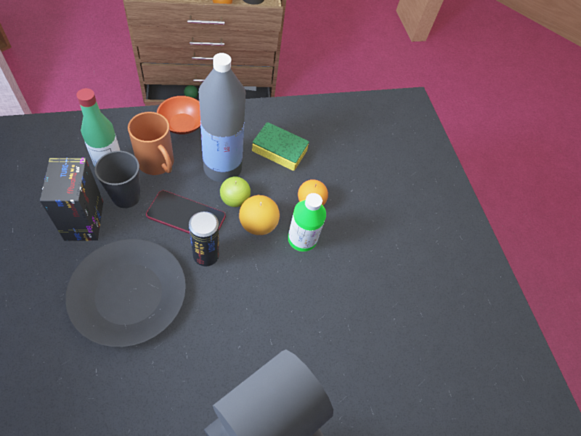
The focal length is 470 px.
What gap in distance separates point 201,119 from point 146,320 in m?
0.40

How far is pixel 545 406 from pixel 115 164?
967 millimetres

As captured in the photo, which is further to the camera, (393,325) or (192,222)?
(393,325)

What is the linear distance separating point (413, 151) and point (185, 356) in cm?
72.8

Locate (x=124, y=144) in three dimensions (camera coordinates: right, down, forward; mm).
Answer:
(-383, -170, 1090)

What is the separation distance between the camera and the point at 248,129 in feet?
3.80

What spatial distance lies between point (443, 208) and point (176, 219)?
60.9 centimetres

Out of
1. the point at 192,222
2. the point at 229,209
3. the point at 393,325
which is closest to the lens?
the point at 192,222

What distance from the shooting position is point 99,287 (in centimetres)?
90.5

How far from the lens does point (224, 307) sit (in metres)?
0.92

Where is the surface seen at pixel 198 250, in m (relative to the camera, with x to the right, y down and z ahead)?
(-0.174, 0.061, 0.896)

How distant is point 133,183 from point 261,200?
0.26m

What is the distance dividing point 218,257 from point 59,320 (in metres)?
0.31

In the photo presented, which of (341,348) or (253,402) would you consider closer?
(253,402)

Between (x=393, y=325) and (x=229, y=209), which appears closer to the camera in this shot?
(x=393, y=325)

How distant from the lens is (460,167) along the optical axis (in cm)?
117.6

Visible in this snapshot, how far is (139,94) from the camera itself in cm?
226.8

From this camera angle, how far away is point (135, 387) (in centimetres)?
82.5

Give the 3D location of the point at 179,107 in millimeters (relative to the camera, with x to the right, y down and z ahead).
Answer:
(-270, -270, 1150)

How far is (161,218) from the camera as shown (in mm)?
993

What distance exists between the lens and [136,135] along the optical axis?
1.03 metres

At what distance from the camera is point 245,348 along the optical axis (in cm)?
88.3

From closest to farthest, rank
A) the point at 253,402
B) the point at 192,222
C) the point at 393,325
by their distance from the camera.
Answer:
1. the point at 253,402
2. the point at 192,222
3. the point at 393,325
